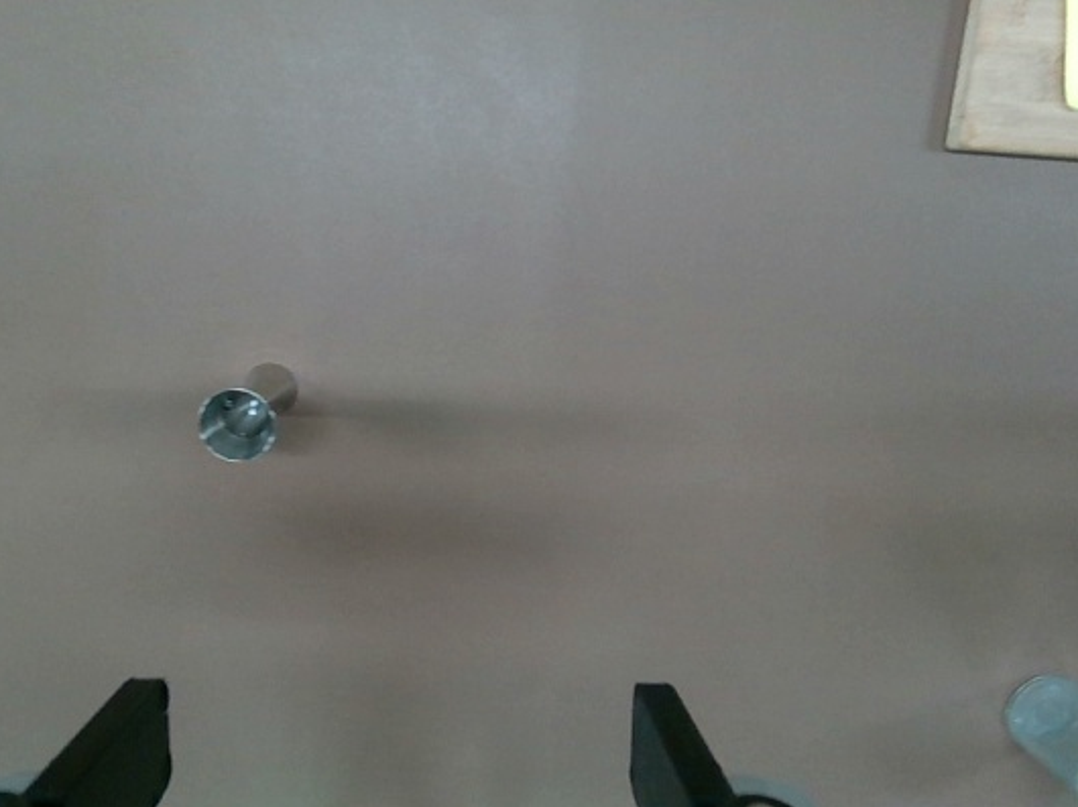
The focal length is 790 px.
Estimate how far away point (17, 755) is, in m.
0.671
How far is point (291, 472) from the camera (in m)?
0.622
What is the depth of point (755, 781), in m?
0.705
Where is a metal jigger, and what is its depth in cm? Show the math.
Pixel: (236, 419)
Edges: (234, 388), (272, 443)
Span in the image = √((272 − 234)² + (443 − 388)²) = 67 px
Real span ≈ 4.3 cm
Depth = focal length × real span / span in the image = 790 × 4.3 / 67 = 50.7 cm
